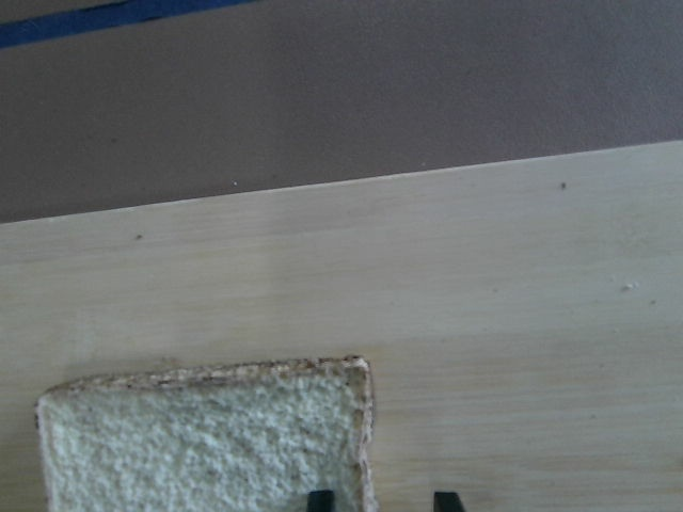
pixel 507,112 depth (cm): 17.4
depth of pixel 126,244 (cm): 17.9
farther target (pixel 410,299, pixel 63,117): pixel 63,117
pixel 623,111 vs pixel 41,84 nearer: pixel 623,111
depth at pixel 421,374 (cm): 16.3
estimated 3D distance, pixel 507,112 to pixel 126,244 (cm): 14.4
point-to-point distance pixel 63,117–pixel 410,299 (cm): 15.5
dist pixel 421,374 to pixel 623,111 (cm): 11.4
